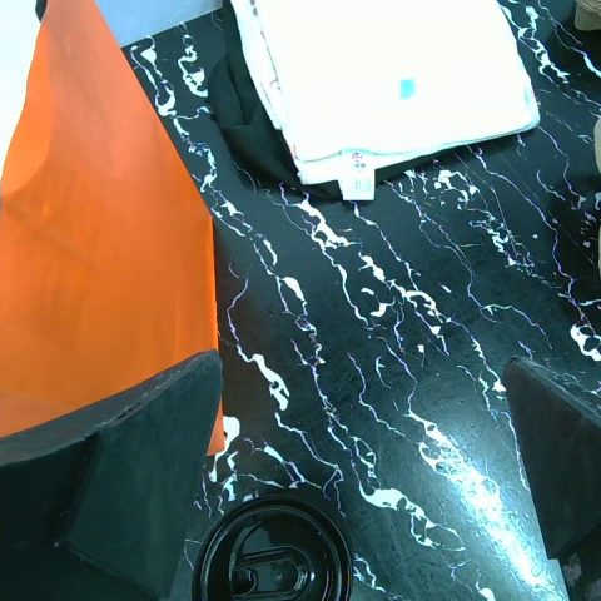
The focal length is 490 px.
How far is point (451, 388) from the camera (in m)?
0.402
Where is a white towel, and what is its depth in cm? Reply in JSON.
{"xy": [393, 80], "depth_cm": 47.3}
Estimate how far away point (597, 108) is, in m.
0.512
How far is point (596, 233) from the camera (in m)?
0.459
